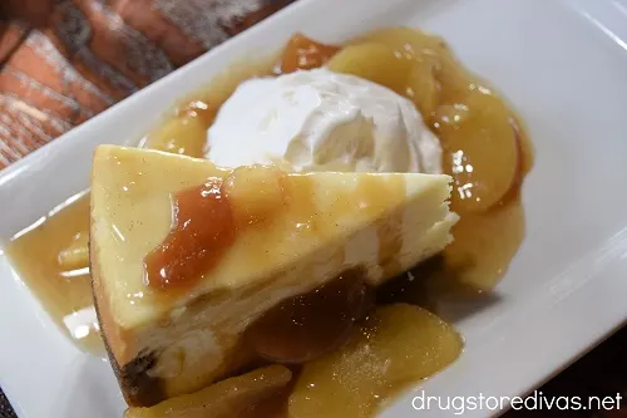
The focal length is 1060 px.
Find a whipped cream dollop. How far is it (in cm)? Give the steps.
Location: (321, 126)
Edge pixels: (216, 118), (437, 138)
Size in the image = sqrt((437 - 216)^2 + (138 - 118)^2) = 222 px
True size: about 6.9 cm
Distance = focal length * true size / size in the image = 1060 * 6.9 / 222 = 32.9 cm
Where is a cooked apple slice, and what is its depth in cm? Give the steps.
Location: (478, 151)
Edge pixels: (473, 91), (483, 210)
Size in the image = sqrt((483 - 473)^2 + (210 - 91)^2) = 119 px
True size: about 3.9 cm
Distance = focal length * true size / size in the image = 1060 * 3.9 / 119 = 34.7 cm
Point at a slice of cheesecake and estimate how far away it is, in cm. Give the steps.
Location: (233, 254)
Edge pixels: (95, 294), (449, 193)
Size in the image = sqrt((449 - 95)^2 + (294 - 193)^2) = 368 px
True size: about 9.9 cm
Distance = focal length * true size / size in the image = 1060 * 9.9 / 368 = 28.5 cm
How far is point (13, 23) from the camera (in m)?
0.397
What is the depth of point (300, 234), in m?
0.285
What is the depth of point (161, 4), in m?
0.400
